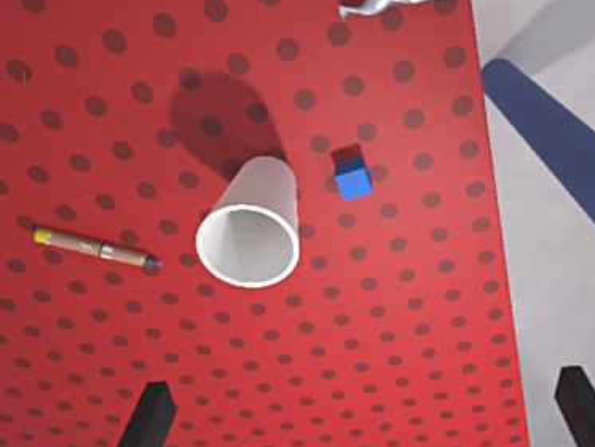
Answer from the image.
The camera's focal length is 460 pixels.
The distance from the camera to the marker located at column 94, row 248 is 464 millimeters.
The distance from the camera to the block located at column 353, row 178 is 384 millimeters.
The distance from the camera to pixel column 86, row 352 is 564 millimeters.
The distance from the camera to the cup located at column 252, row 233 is 398 millimeters.
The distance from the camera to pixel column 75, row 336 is 550 millimeters.
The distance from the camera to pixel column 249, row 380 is 575 millimeters.
